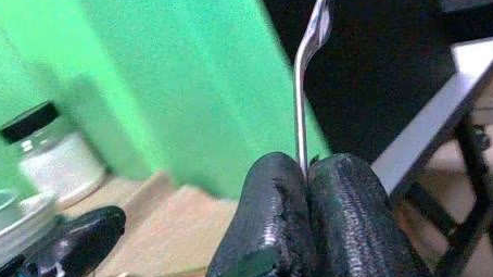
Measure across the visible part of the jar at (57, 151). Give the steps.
Actual size ≈ 9.7 cm
Edge pixels: (24, 175), (80, 135)
Size in pixels = √((80 - 24)² + (175 - 135)²) = 69 px
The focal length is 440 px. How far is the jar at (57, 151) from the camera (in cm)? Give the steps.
Distance from the camera = focal length × actual size / size in pixels = 440 × 9.7 / 69 = 61.9 cm
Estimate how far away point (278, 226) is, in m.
0.065
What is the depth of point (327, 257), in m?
0.066
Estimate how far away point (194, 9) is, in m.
0.346
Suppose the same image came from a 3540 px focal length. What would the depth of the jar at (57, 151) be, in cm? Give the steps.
Distance from the camera = focal length × actual size / size in pixels = 3540 × 9.7 / 69 = 497.7 cm
